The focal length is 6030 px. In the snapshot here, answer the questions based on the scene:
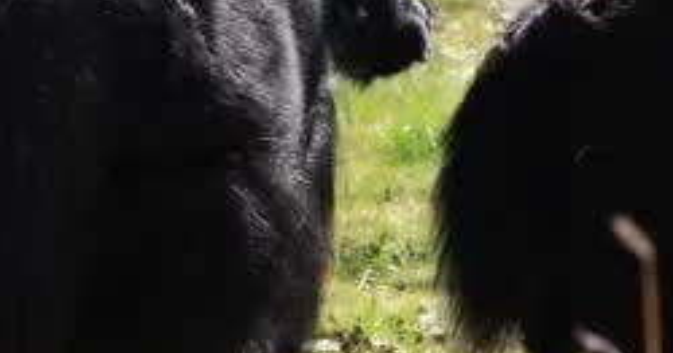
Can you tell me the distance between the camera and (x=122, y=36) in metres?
9.44

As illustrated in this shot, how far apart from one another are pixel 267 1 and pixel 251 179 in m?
0.76

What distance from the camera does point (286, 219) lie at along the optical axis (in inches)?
399

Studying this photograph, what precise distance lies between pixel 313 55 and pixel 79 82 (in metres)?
2.32

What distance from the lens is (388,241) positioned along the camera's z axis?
15535 millimetres

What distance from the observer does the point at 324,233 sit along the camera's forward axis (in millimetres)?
11376

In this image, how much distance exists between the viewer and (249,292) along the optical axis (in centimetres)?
974

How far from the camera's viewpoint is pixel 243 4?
33.7ft

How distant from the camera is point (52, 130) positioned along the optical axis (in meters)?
9.09

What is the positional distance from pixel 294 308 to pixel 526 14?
897 millimetres

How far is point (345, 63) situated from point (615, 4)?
7.12 feet

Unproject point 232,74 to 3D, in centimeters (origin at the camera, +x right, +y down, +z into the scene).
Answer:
(-17, -17, 994)

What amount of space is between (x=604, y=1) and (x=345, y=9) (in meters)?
2.01

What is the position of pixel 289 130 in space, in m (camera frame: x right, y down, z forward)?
(-0.08, -0.08, 10.42)

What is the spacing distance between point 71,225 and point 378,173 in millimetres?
7460

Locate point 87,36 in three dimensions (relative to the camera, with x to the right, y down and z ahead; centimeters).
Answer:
(-38, -22, 929)

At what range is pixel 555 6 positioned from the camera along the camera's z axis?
35.8ft

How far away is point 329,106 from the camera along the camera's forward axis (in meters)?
11.7
